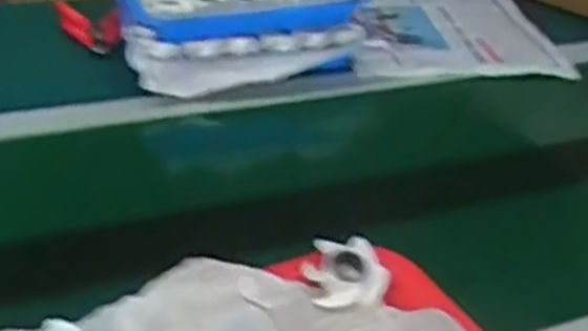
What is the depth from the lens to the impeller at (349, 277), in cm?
46.8
